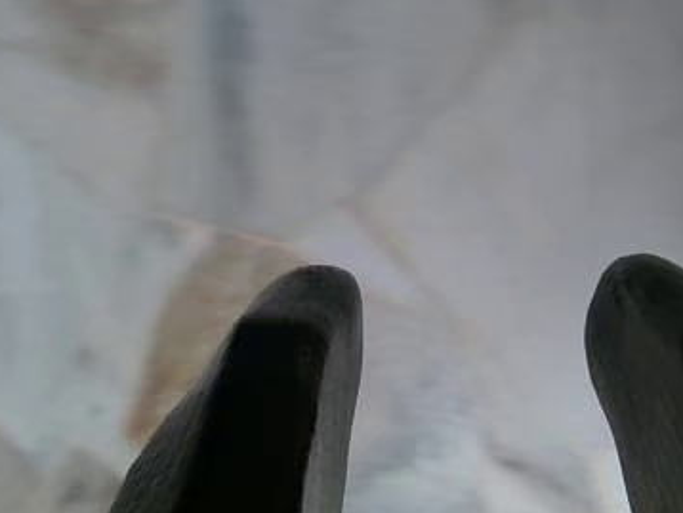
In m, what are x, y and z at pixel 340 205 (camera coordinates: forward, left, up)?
(0.799, -0.001, 0.052)

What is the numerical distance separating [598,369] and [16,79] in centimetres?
97.9

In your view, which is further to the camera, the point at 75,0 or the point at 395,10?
the point at 75,0

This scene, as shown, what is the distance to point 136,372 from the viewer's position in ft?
2.980

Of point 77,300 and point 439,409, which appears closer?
point 439,409

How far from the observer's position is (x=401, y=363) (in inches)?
29.88

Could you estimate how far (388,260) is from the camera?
77.0 centimetres

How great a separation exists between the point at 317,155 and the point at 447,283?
0.196m

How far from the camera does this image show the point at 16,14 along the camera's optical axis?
958 mm

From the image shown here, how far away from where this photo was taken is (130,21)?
0.893m

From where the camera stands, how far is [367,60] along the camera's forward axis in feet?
2.614

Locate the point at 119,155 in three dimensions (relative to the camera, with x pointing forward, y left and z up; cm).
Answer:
(90.6, 24.9, 11.4)

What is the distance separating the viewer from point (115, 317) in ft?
3.012

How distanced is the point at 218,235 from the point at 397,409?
272 millimetres

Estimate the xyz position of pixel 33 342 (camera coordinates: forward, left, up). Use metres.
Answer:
(0.971, 0.365, -0.103)

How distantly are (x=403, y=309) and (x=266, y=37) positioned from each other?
327 mm

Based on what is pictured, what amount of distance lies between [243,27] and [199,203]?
0.195 meters

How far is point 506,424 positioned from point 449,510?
0.346 ft

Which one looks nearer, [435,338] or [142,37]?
[435,338]

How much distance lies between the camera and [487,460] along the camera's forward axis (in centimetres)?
72.2

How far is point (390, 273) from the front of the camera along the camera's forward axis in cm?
76.8
